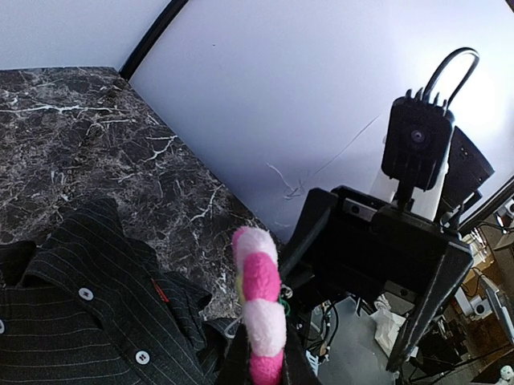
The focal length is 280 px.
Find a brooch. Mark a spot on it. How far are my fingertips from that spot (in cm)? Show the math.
Where the fingertips would meet: pixel (260, 336), depth ≈ 9.2 cm
Brooch: pixel (261, 313), depth ≈ 6.5 cm
Ahead = object depth - fingertip depth = 6.5 - 9.2 = -2.7 cm
Right of the fingertips ≈ 0.0 cm
Down from the fingertips ≈ -2.3 cm
Straight-line distance = sqrt(ahead^2 + right^2 + down^2) = sqrt((-2.7)^2 + 0.0^2 + (-2.3)^2) = 3.5 cm
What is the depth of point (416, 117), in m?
0.130
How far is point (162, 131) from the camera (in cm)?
64.6
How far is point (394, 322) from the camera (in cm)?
71.3
